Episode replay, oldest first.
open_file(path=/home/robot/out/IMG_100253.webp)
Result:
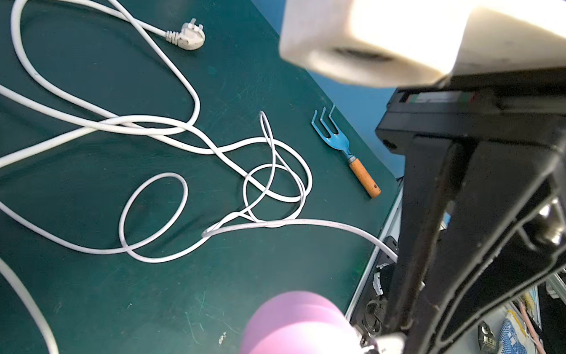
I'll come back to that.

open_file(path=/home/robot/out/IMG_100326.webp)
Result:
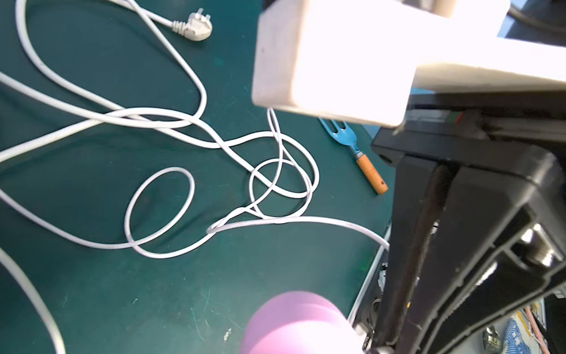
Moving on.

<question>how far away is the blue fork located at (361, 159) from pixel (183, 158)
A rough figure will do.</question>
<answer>approx. 33 cm</answer>
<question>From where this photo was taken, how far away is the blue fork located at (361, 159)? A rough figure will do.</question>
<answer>approx. 54 cm</answer>
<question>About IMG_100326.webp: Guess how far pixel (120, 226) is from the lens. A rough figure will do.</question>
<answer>approx. 29 cm</answer>
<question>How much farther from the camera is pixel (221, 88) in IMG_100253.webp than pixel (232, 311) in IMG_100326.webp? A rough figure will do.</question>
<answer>15 cm</answer>
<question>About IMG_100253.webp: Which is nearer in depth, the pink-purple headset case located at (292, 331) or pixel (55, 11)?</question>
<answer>the pink-purple headset case located at (292, 331)</answer>
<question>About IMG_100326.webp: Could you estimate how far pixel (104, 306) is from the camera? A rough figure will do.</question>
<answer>approx. 25 cm</answer>
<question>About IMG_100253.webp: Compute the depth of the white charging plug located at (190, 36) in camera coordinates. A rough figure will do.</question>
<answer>approx. 44 cm</answer>
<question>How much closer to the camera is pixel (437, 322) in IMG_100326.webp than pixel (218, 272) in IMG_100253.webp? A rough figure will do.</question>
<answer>23 cm</answer>
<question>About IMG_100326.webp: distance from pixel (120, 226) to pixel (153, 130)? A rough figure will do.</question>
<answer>approx. 11 cm</answer>
